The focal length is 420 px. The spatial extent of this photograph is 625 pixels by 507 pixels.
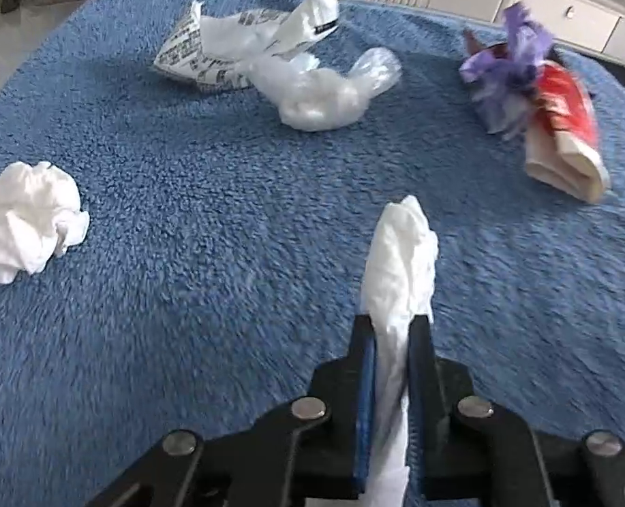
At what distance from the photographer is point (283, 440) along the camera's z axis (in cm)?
7.2

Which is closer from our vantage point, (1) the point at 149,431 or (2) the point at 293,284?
(1) the point at 149,431

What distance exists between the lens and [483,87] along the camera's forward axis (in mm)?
243

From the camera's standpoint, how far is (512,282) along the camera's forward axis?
0.18 metres

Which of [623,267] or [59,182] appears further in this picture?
[623,267]

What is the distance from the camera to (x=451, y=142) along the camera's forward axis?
9.44 inches

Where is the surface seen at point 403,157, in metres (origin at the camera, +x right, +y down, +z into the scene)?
(0.050, -0.054, 0.227)

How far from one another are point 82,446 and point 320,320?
104 millimetres

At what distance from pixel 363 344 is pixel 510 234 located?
0.442 feet

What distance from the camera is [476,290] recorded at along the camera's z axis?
0.18 m

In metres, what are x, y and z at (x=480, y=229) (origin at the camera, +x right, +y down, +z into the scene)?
(0.084, -0.011, 0.199)

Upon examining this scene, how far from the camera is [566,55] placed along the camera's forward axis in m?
0.38

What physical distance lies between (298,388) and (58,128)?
0.663ft

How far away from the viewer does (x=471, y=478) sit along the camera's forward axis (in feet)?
0.21

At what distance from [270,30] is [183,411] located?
21.5 cm

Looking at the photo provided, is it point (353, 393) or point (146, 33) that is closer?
point (353, 393)

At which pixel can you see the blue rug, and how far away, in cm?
(159,372), 14.0 cm

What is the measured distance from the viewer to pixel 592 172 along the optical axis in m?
0.20

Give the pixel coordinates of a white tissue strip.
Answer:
[401, 277]
